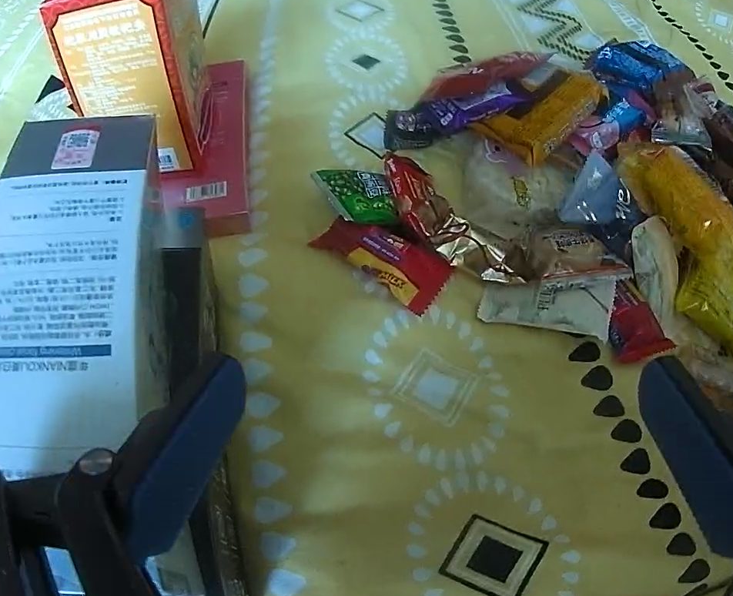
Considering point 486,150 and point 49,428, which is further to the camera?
point 486,150

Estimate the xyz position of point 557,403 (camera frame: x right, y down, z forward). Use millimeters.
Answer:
(99, 58, 233)

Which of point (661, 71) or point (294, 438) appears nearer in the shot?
point (294, 438)

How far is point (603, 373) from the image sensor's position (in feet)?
0.784

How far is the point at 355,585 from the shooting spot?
0.599ft

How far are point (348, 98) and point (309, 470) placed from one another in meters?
0.275

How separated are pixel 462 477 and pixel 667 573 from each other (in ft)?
0.392

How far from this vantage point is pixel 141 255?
0.128 meters

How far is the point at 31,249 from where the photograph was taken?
0.114 metres

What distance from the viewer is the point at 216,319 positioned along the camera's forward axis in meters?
0.252

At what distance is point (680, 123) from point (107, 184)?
35.0cm

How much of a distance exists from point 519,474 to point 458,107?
0.232m

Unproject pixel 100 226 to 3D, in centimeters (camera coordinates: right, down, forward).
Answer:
(-8.1, -1.8, 12.5)

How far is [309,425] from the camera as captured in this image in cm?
22.9

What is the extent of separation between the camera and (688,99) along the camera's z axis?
0.888 ft

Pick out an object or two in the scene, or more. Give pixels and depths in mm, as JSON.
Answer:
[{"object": "red-orange box", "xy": [136, 43], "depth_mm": 202}, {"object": "flat red box", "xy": [222, 152], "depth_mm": 306}, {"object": "yellow patterned bedspread", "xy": [443, 474], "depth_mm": 214}, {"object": "white-and-black box", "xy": [58, 284], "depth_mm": 111}]

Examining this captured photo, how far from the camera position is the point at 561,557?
183mm

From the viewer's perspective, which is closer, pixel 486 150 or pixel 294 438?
pixel 294 438
